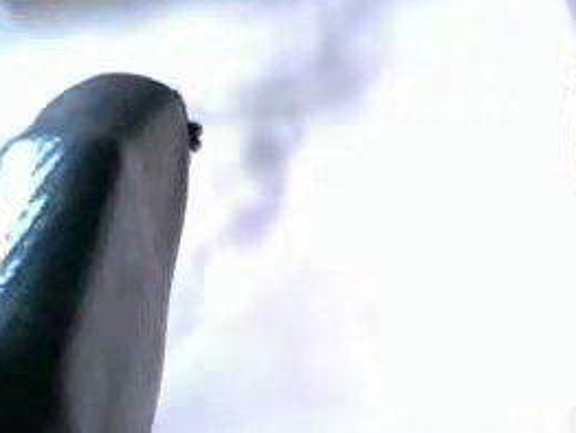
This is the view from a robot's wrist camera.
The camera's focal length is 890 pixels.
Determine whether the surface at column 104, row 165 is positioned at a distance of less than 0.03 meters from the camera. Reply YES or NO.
NO

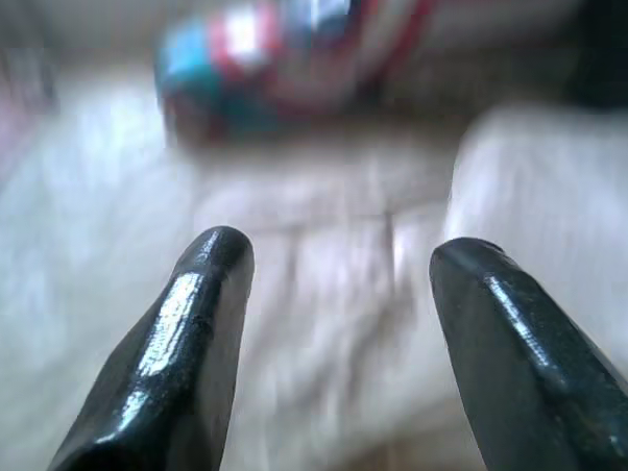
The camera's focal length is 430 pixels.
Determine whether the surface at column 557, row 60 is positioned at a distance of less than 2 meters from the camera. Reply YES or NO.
YES

